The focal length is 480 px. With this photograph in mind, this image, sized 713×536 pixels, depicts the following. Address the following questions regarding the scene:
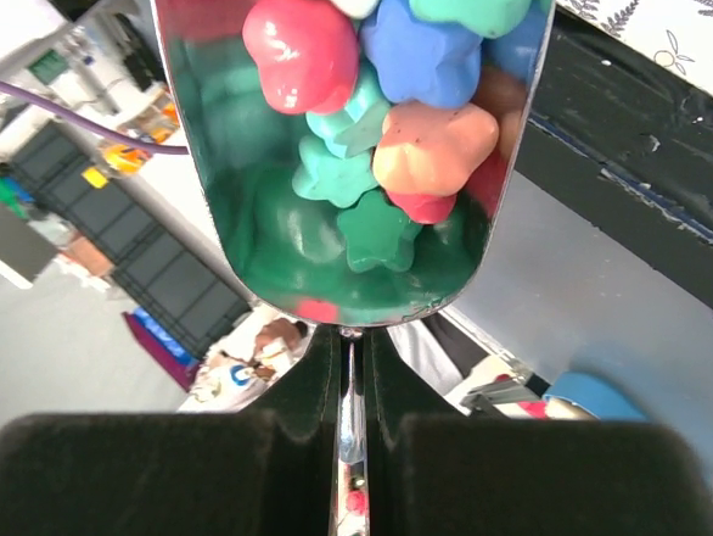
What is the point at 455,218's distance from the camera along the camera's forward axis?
12.0 cm

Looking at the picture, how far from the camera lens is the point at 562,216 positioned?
352mm

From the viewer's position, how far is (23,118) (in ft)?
3.84

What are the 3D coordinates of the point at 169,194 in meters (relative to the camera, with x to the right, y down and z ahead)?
(-0.955, -0.377, 2.442)

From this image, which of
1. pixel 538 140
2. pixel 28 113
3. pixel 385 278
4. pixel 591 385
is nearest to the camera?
pixel 385 278

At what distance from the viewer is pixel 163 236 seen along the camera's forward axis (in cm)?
236.8

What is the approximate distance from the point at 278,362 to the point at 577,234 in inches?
24.84

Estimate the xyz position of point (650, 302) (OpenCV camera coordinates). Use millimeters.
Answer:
(224, 26, 359)

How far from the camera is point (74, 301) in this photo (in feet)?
8.49

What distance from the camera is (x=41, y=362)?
8.266 ft

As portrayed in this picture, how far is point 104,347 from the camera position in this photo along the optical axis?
253.5 cm

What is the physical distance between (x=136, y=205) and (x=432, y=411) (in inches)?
103.15

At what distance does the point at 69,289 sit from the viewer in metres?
2.60

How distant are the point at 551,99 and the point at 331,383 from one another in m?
0.25

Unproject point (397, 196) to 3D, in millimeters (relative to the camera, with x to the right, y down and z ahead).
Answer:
(10, -17, 114)

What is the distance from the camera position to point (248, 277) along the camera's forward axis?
11.9 centimetres

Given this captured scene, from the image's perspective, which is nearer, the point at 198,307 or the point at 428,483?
the point at 428,483

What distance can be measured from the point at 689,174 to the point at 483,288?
1.076ft

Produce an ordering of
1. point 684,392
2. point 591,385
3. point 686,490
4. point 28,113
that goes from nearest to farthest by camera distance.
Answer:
1. point 686,490
2. point 684,392
3. point 591,385
4. point 28,113

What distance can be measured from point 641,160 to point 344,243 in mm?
222

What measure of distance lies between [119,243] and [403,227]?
99.14 inches

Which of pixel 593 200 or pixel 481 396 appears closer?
pixel 593 200

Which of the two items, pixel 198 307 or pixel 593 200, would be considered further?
pixel 198 307
